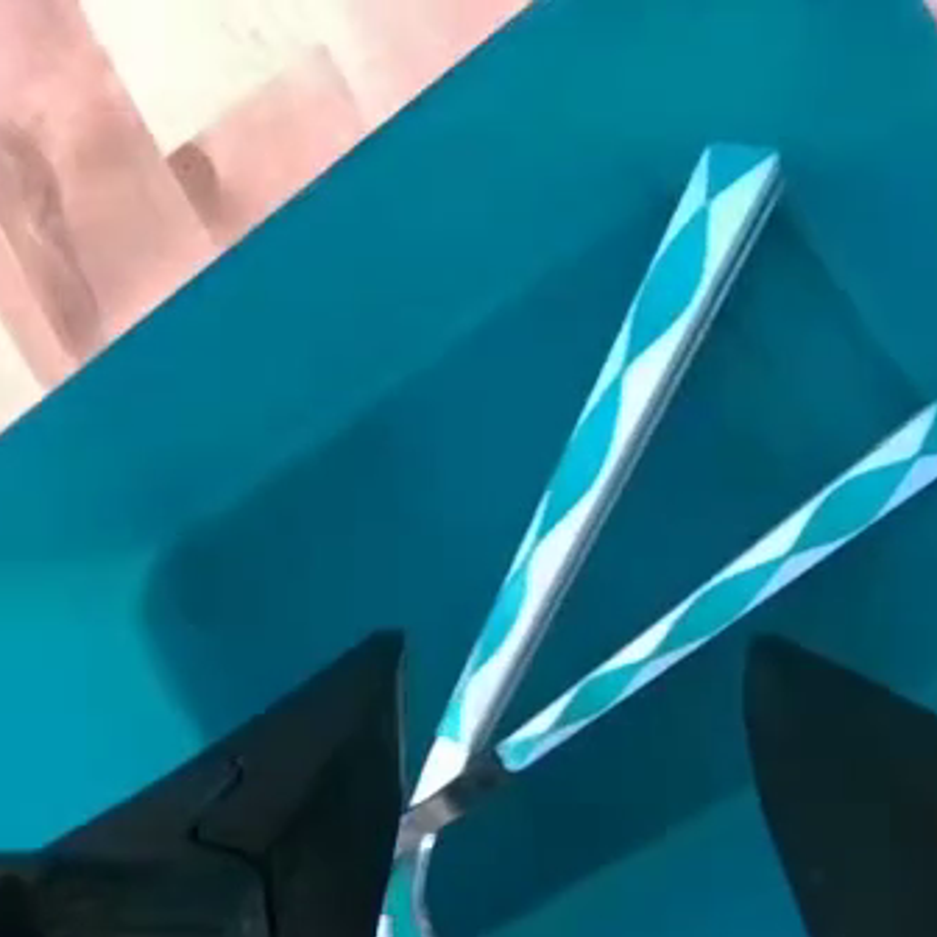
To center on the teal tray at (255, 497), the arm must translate left.
